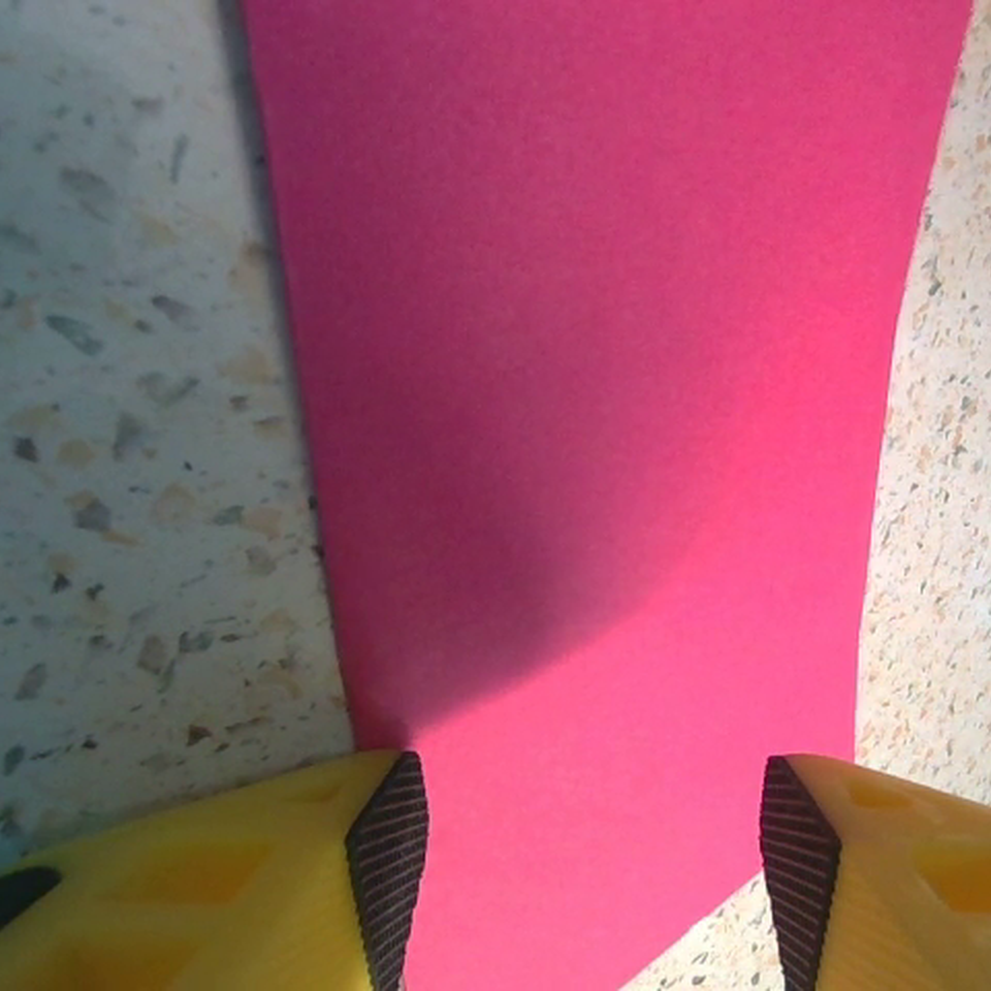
In the pointing direction, the distance still to close between the jaws and the pink paper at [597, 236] is 2.3 cm.
From the hand camera's perspective, the pink paper is offset from the gripper centerline by 5.8 cm up.
